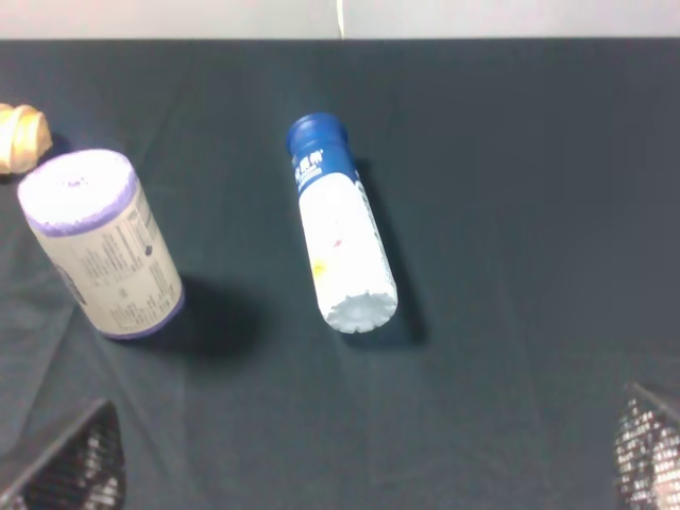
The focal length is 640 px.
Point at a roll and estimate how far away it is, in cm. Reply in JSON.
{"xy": [101, 244], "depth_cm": 35.5}
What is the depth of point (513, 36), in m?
0.657
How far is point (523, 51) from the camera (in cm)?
63.5
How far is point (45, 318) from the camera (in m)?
0.442
